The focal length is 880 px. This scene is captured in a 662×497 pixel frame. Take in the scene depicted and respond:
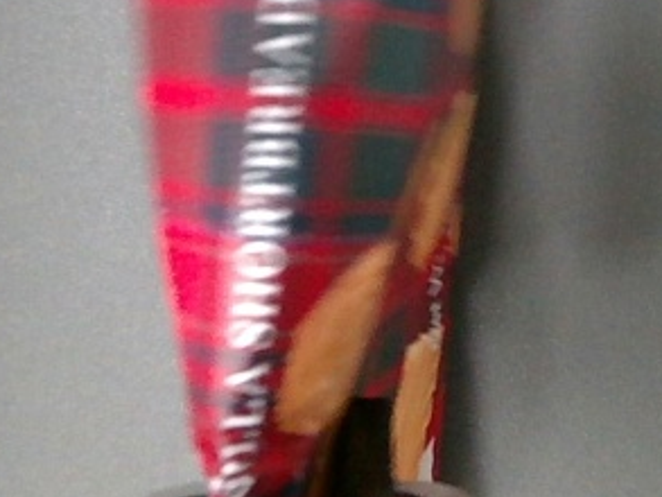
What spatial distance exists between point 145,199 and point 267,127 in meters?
0.126

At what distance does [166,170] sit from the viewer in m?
0.105

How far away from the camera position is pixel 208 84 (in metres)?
0.098

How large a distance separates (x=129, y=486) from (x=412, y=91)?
169 mm

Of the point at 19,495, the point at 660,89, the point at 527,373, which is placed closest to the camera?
the point at 660,89

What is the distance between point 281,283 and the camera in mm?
102

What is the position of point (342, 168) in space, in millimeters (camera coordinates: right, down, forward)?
(1, -9, 101)

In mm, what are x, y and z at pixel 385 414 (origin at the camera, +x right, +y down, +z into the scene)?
(9, 28, 153)

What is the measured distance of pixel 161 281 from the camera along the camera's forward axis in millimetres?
223

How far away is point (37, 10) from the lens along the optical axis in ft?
0.692

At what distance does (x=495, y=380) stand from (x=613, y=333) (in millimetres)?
31

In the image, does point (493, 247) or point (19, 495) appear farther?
point (19, 495)

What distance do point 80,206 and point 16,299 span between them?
0.030 metres

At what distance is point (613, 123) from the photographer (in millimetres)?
199

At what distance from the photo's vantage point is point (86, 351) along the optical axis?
23.0cm

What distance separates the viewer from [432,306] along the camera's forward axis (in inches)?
7.51

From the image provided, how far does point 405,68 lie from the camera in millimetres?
101

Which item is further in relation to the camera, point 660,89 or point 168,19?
point 660,89

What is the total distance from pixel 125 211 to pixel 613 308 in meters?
0.121

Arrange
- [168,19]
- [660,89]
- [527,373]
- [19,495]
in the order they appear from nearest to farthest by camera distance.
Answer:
[168,19]
[660,89]
[527,373]
[19,495]

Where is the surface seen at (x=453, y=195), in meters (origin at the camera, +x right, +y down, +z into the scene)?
(0.026, -0.012, 0.187)

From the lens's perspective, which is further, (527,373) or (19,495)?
(19,495)

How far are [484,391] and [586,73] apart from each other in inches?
3.20
